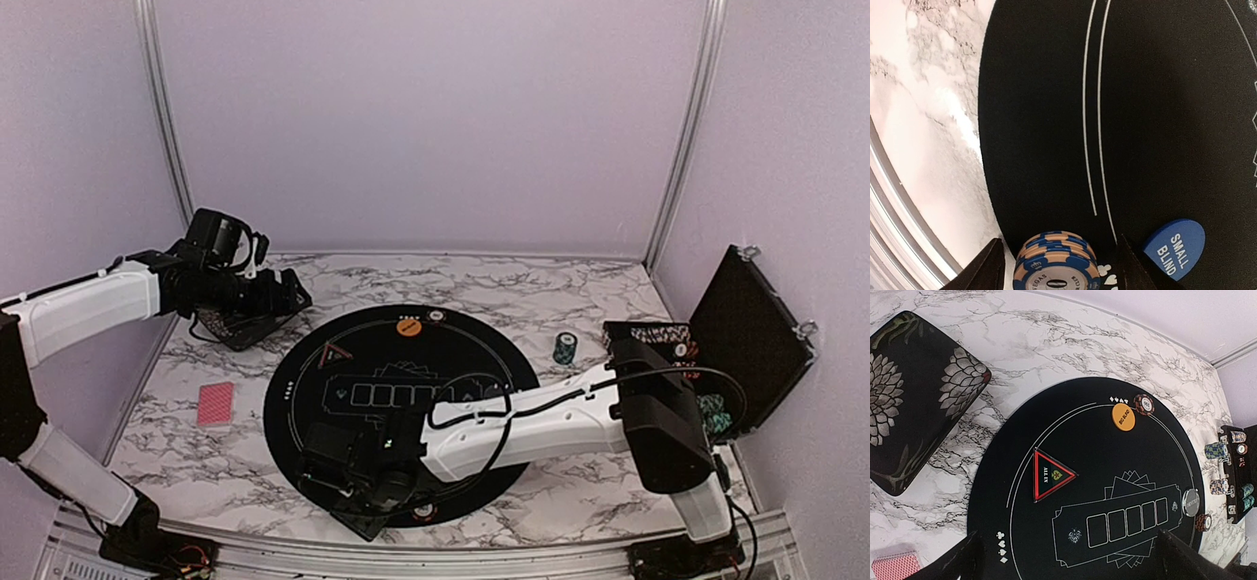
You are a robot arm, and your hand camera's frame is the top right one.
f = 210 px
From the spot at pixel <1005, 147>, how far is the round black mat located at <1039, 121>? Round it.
2 centimetres
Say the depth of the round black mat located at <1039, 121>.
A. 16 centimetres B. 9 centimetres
B
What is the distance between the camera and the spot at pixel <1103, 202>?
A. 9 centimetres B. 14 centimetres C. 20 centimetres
A
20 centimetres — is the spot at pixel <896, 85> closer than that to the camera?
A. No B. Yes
B
